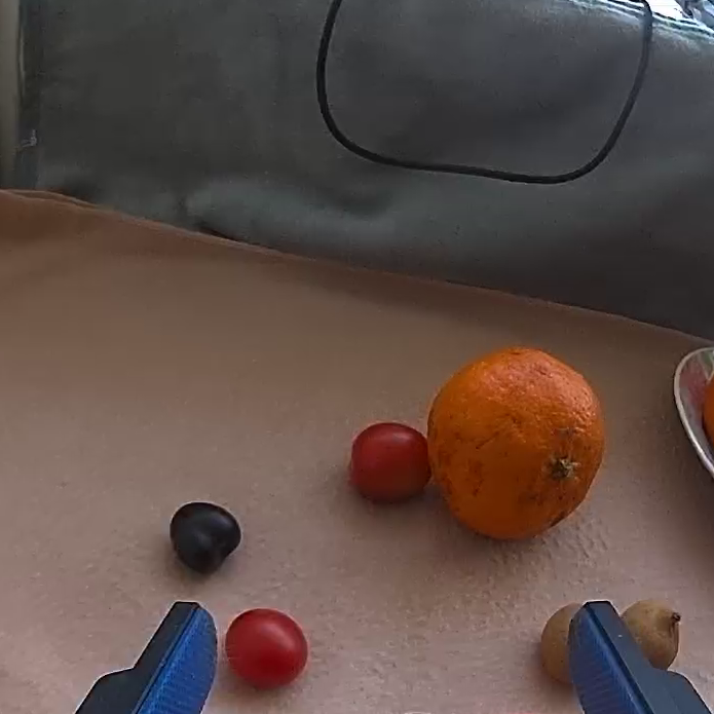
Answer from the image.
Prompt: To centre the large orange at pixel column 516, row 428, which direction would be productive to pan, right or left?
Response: Right

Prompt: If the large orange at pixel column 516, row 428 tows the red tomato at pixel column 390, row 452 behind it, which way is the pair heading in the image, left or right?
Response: Right

